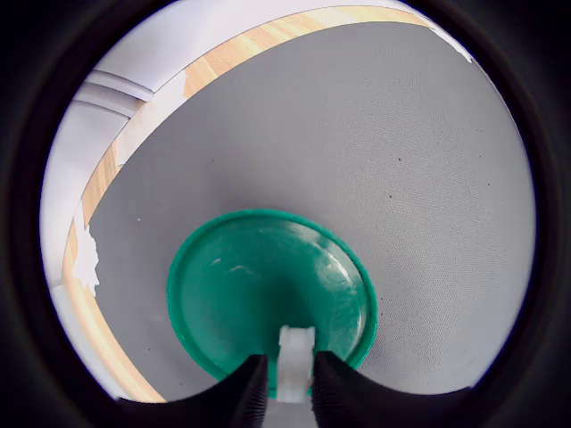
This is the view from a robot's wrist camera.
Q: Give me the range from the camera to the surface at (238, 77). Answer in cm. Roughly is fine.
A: 9 centimeters
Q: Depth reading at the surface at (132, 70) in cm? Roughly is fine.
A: 7 centimeters
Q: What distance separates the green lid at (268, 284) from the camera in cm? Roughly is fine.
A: 9 centimeters
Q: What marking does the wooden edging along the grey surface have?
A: Light wood grain
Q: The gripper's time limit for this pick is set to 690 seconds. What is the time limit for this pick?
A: The time limit for this pick is 690 seconds.
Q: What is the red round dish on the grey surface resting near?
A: The round dish is green, not red, and it sits near the dark gripper at the bottom of the view.
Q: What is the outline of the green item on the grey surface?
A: It is round, looking slightly oval from this angle.
